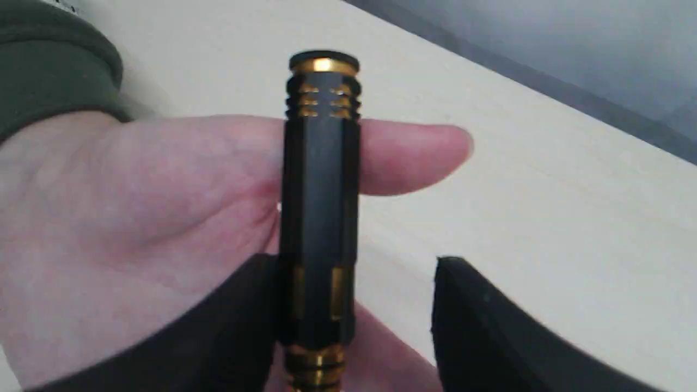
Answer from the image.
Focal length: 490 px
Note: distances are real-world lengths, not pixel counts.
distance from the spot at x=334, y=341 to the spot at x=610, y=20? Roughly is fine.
10 inches
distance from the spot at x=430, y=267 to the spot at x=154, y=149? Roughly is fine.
7 inches
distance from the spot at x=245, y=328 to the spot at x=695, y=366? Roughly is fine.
10 inches
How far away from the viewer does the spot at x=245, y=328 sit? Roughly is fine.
4 inches
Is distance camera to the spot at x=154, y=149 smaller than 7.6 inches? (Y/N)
Y
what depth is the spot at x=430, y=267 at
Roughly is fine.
10 inches
